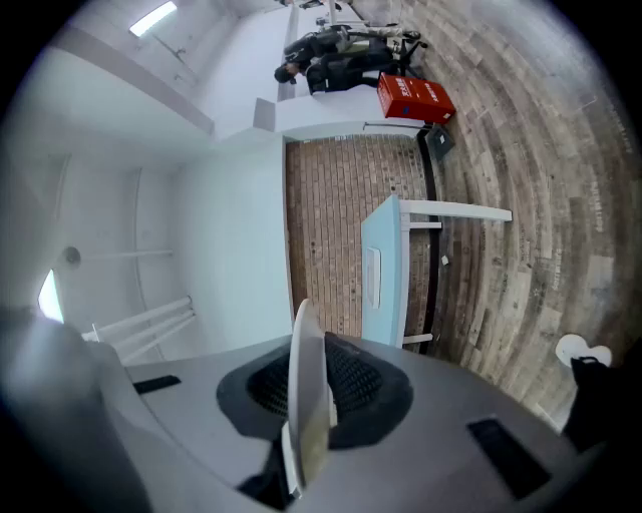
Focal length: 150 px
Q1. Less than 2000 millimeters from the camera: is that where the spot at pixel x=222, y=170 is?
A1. Yes.

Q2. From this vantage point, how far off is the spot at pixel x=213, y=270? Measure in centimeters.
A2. 139.9 centimeters.

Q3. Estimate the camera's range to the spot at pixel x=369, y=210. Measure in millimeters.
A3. 1295 millimeters.

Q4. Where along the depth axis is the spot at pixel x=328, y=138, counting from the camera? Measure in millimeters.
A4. 1274 millimeters.

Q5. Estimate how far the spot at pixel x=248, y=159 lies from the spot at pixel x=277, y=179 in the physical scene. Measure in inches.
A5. 16.9 inches.

